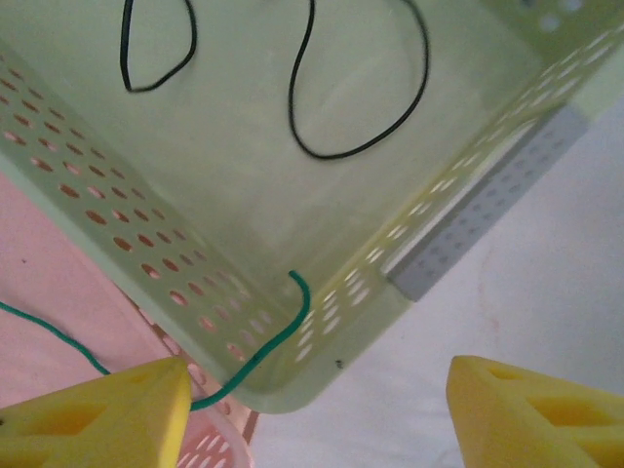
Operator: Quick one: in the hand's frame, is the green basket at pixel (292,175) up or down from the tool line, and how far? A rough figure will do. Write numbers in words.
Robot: Up by eleven millimetres
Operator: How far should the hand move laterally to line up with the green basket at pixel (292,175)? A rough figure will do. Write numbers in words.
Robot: Left by thirteen millimetres
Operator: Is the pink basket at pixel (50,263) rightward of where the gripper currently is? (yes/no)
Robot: No
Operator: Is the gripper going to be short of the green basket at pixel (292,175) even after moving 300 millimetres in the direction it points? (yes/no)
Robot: No
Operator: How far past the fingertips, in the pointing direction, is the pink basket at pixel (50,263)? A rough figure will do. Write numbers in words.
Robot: One hundred nineteen millimetres
